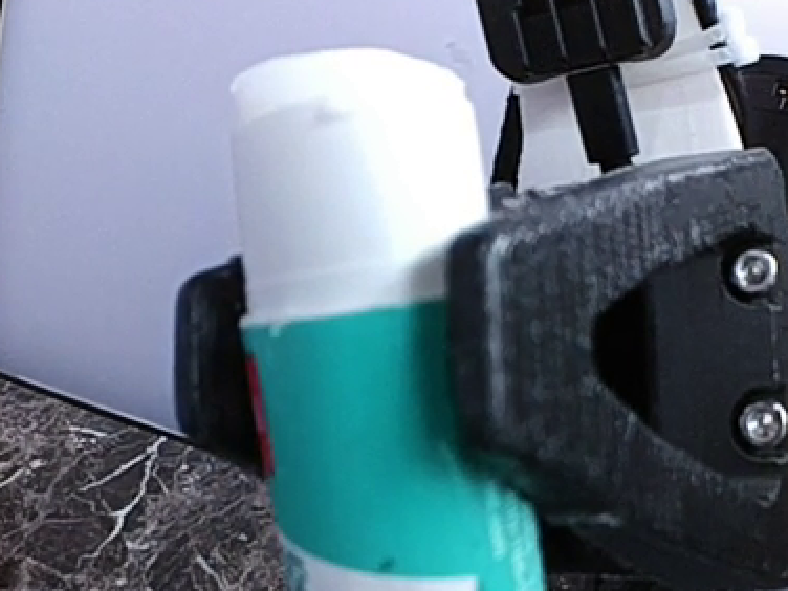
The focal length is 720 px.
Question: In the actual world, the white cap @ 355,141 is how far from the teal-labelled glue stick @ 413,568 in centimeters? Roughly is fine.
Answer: 3 centimeters

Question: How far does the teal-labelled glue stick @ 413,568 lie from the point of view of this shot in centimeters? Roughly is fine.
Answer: 5 centimeters

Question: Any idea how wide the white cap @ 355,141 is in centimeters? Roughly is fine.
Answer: 2 centimeters

